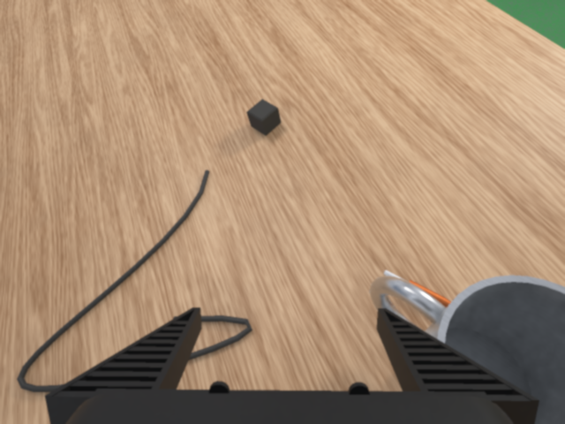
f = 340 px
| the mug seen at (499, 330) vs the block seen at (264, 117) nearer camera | The mug |
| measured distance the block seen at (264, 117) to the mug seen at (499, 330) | 24.9 cm |
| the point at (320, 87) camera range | 36.8 cm |
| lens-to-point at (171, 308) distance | 26.7 cm |
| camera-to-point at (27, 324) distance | 27.9 cm |
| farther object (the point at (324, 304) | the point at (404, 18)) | The point at (404, 18) |
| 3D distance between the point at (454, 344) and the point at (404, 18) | 36.5 cm |
